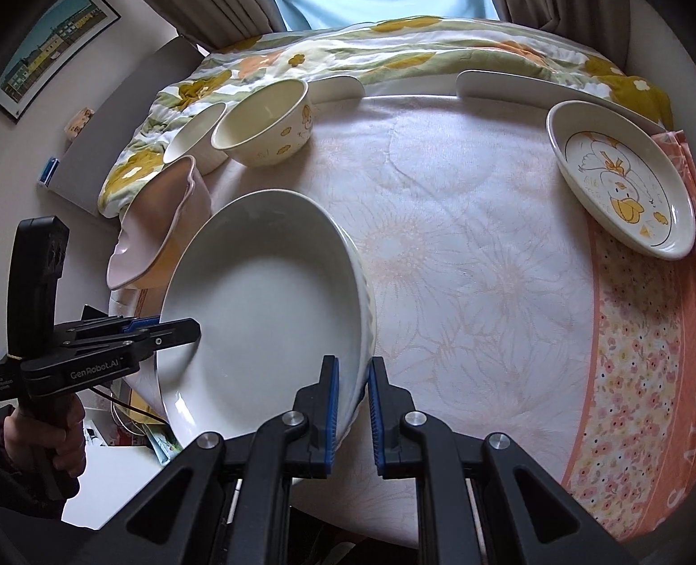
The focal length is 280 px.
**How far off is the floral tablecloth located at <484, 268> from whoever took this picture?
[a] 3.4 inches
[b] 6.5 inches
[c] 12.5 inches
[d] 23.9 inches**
[b] 6.5 inches

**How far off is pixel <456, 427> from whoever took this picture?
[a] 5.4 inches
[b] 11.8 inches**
[a] 5.4 inches

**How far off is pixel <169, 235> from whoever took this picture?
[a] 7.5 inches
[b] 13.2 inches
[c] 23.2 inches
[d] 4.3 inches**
[a] 7.5 inches

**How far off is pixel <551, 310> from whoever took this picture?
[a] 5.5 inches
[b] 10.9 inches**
[a] 5.5 inches

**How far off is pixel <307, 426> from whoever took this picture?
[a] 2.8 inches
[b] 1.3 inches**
[a] 2.8 inches

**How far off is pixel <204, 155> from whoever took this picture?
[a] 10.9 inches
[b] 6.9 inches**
[a] 10.9 inches

